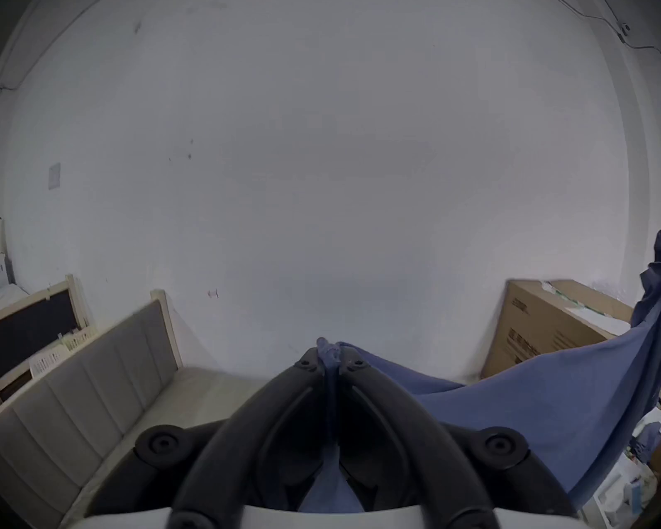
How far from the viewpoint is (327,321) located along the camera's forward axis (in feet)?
3.034

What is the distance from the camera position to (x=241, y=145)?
77.6 cm

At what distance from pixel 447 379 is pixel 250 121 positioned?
142.2 centimetres

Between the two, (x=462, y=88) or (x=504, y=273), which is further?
(x=504, y=273)

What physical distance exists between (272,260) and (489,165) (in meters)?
0.943

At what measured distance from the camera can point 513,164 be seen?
0.736 metres

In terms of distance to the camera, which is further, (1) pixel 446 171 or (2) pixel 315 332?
(2) pixel 315 332

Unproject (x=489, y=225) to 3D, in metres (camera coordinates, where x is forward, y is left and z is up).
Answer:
(0.804, -0.642, 0.150)

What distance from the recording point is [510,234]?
2.645 ft

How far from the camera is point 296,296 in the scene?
90.6 centimetres

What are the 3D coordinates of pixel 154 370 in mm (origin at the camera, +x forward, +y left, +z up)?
(778, 759, -477)

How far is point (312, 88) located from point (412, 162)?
0.465 metres

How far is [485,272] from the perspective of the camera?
2.787 feet

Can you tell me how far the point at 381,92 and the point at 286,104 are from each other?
357 millimetres

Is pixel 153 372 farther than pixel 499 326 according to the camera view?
No

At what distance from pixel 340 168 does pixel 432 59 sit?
2.077 ft

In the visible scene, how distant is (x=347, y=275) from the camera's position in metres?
0.876

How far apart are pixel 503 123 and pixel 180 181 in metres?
1.393

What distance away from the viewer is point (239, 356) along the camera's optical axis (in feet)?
3.262

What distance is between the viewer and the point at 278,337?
95.4 cm

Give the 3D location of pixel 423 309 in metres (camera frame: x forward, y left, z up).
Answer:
(0.896, -0.373, -0.185)
